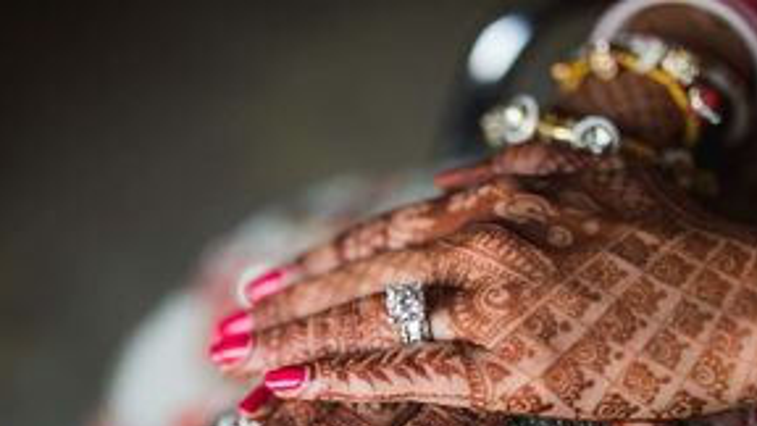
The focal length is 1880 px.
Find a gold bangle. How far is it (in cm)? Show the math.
Position in the image: (655, 69)
Endpoints: (555, 64), (745, 109)
Apparent size = √((745 - 555)² + (109 - 64)²) = 195 px
Actual size ≈ 5.6 cm
Depth = focal length × actual size / apparent size = 1880 × 5.6 / 195 = 54.0 cm
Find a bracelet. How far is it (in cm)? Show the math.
Position in the image: (587, 138)
Endpoints: (484, 114), (711, 177)
Apparent size = √((711 - 484)² + (177 - 114)²) = 236 px
Actual size ≈ 6.6 cm
Depth = focal length × actual size / apparent size = 1880 × 6.6 / 236 = 52.6 cm
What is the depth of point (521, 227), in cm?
47.0
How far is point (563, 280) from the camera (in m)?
0.455
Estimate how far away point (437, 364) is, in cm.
45.3
